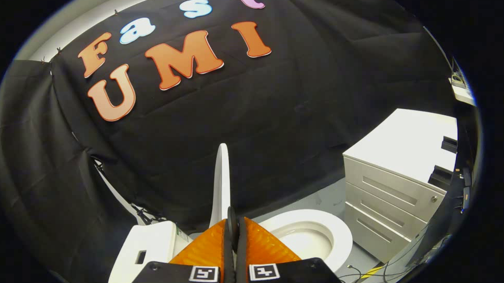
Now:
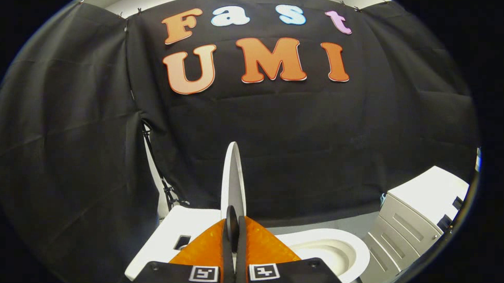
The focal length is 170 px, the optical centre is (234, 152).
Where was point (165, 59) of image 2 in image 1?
[89, 92]
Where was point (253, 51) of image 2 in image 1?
[163, 56]
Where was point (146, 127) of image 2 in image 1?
[97, 161]
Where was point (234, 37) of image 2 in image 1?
[143, 49]
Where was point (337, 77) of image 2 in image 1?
[258, 52]
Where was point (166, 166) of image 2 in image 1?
[129, 192]
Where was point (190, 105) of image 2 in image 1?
[124, 128]
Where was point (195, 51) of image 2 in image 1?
[111, 76]
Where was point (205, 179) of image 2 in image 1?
[169, 192]
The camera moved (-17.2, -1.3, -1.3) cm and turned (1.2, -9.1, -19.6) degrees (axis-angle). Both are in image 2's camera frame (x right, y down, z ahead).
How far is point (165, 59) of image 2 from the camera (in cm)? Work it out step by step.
Same point in image 1: (89, 92)
Lens distortion: too large to triangulate
Estimated depth ≈ 92.2 cm
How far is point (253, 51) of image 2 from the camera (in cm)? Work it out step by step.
Same point in image 1: (163, 56)
Lens distortion: too large to triangulate
Estimated depth ≈ 86.3 cm
